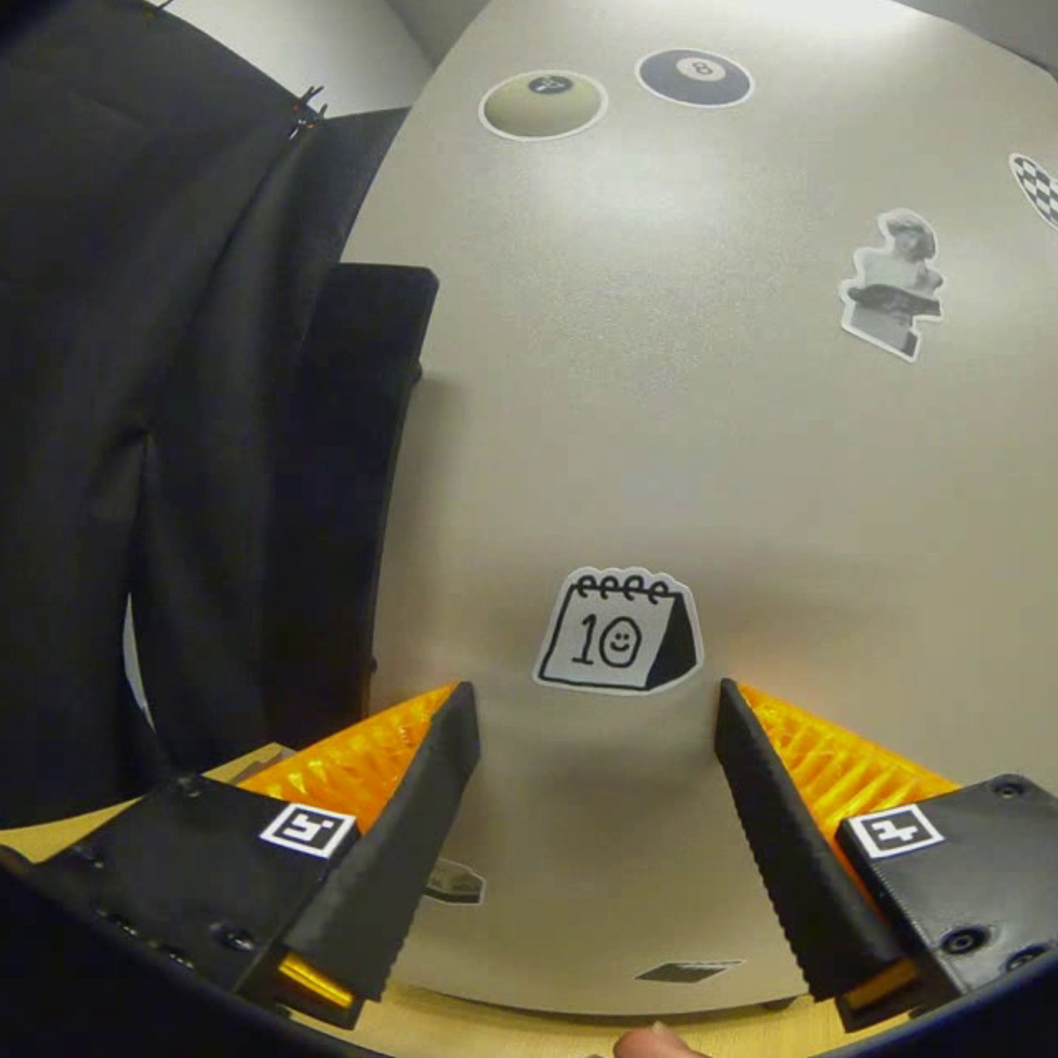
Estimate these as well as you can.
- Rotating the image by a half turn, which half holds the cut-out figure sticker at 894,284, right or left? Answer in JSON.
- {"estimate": "left"}
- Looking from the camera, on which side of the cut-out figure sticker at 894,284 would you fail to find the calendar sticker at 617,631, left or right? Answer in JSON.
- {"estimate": "right"}
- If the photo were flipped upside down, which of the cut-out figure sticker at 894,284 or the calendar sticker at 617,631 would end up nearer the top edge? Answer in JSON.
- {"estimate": "the calendar sticker"}
